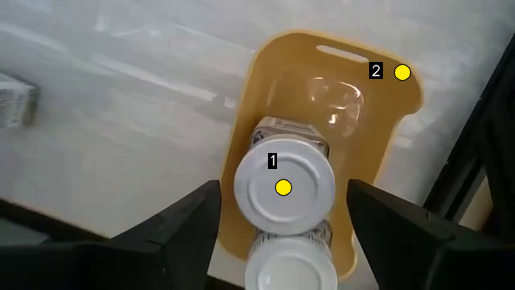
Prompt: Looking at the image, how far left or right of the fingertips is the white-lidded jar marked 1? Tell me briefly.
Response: Just about 0.1 cm to the left.

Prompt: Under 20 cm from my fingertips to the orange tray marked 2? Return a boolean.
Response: True

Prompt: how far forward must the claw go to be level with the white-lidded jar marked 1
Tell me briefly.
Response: 0.9 cm forward.

